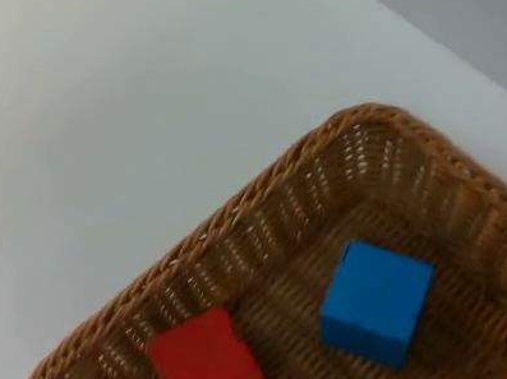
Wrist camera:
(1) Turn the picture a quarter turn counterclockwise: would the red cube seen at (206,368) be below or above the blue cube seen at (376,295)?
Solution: below
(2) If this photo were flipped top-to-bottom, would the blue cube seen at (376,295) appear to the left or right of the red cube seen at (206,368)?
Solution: right
